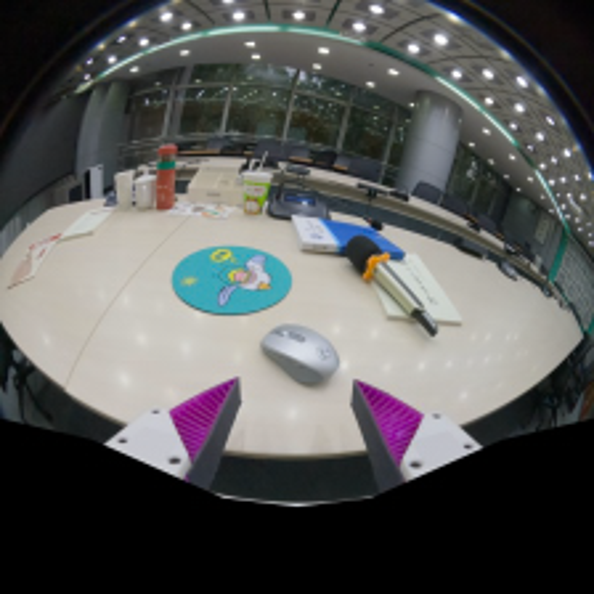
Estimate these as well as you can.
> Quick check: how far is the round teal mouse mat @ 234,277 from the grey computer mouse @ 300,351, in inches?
Somewhere around 8.1 in.
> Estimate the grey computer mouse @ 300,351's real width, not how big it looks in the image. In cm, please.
About 6.1 cm, judging by the image.
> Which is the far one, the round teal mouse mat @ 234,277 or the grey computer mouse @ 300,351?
The round teal mouse mat is further.
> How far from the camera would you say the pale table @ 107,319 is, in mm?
Maybe 261 mm.
